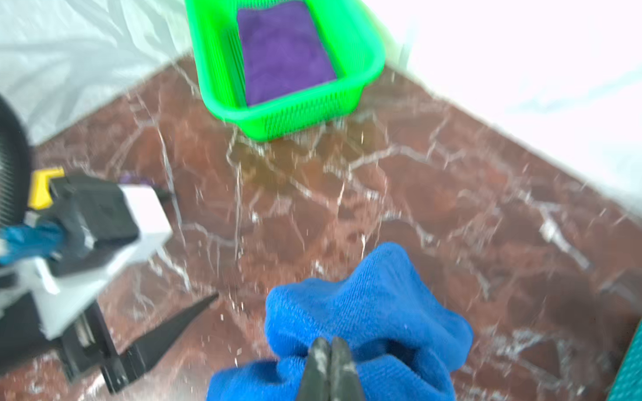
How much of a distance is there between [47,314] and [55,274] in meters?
0.040

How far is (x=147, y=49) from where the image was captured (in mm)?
608

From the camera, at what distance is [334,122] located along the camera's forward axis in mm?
490

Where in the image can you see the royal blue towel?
(370, 303)

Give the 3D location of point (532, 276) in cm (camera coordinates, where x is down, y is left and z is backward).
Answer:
(8.7, -26.0, -36.5)

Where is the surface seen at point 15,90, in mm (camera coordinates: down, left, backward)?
(-179, 527, -508)

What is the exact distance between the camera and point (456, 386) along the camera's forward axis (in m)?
0.323

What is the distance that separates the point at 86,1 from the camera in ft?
1.628

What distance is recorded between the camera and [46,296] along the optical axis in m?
0.177

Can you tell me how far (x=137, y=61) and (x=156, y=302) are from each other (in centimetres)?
48.6

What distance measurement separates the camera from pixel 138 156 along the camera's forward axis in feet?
1.587

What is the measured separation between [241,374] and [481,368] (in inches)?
11.74

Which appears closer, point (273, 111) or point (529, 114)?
point (273, 111)

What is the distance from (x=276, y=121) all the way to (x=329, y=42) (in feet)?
0.794

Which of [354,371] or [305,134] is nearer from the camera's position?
[354,371]

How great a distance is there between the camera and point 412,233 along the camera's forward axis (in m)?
0.399

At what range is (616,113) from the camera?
14.56 inches

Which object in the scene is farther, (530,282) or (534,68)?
(534,68)
